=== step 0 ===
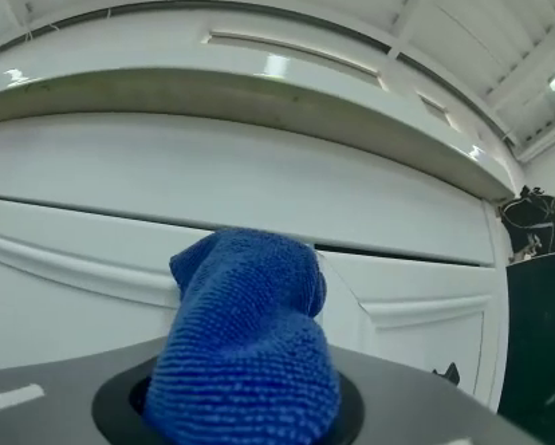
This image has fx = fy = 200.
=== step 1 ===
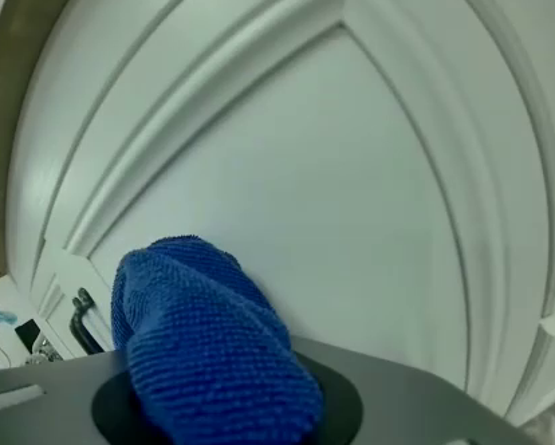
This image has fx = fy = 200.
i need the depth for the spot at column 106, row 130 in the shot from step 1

Around 6.9 cm

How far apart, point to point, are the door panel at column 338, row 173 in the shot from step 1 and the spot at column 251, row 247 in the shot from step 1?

Around 4.2 cm

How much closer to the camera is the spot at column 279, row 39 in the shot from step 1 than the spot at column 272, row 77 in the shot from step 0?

7.4 cm

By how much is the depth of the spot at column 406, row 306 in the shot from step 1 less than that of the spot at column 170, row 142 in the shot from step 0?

5.2 cm

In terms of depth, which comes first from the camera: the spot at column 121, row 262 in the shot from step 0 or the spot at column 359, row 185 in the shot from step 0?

The spot at column 121, row 262 in the shot from step 0

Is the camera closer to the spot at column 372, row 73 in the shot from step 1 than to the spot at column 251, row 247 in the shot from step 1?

Yes

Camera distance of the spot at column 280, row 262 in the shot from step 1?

Around 8.1 cm

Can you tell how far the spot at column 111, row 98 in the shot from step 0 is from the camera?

Around 11.3 cm

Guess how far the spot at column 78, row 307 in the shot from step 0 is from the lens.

Around 7.9 cm

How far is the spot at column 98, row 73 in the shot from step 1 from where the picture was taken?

Around 6.0 cm

